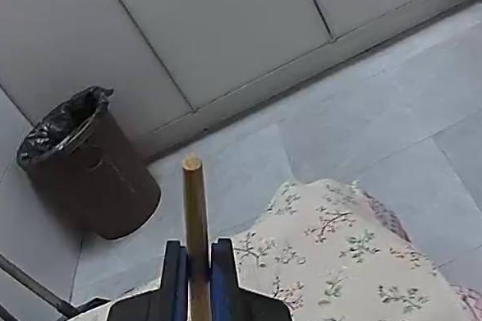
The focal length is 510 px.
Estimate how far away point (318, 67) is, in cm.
127.3
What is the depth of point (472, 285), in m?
0.659
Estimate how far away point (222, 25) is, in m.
1.202
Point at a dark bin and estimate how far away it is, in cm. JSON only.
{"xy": [77, 156], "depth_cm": 108.5}
